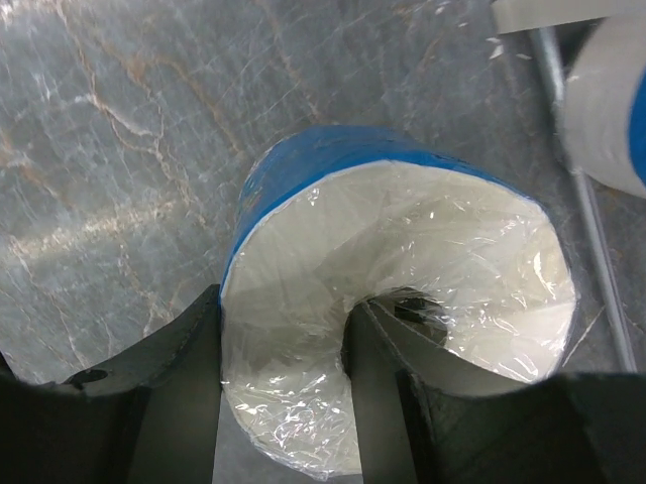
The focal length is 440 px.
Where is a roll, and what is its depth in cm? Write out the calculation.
Location: (372, 217)
Edge pixels: (223, 357), (530, 199)
Span in the image = √((530 − 223)² + (357 − 199)²) = 345 px
Physical span ≈ 9.7 cm
Depth = focal length × physical span / span in the image = 440 × 9.7 / 345 = 12.4 cm
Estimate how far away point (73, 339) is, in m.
0.27
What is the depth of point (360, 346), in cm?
11.8
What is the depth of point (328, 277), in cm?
12.2
